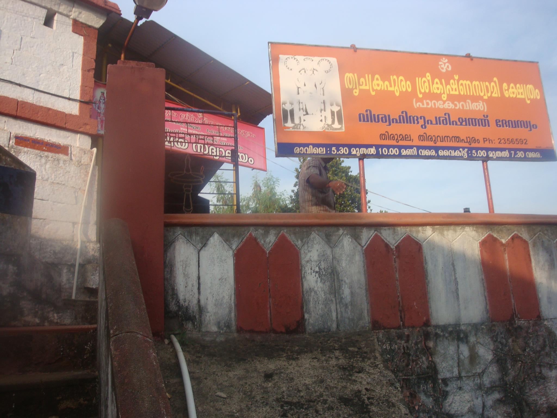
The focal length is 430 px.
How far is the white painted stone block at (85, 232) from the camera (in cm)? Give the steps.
Opposite edges: (80, 220), (80, 244)
Real span ≈ 30.9 cm
Span in pixels = 244 - 220 = 24 px
Depth = focal length * real span / span in pixels = 430 * 30.9 / 24 = 553.6 cm
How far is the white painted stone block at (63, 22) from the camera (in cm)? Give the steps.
Opposite edges: (57, 12), (57, 32)
Real span ≈ 27.7 cm
Span in pixels = 32 - 12 = 20 px
Depth = focal length * real span / span in pixels = 430 * 27.7 / 20 = 595.5 cm
